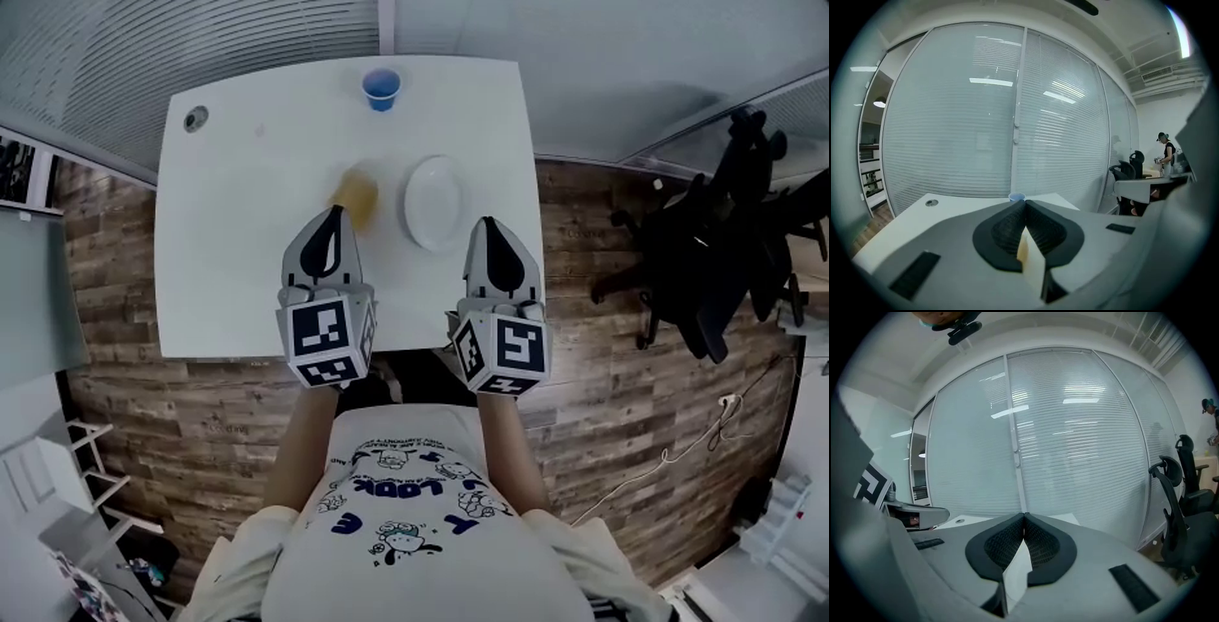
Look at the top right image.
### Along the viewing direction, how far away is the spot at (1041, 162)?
0.601 meters.

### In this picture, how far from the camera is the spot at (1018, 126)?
0.503 meters.

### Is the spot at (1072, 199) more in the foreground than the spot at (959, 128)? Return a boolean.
False

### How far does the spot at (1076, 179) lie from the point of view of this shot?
0.710 meters.

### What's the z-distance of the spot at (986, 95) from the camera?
0.464 meters.

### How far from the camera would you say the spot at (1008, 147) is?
0.526 meters.

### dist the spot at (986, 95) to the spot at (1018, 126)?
0.272 meters.

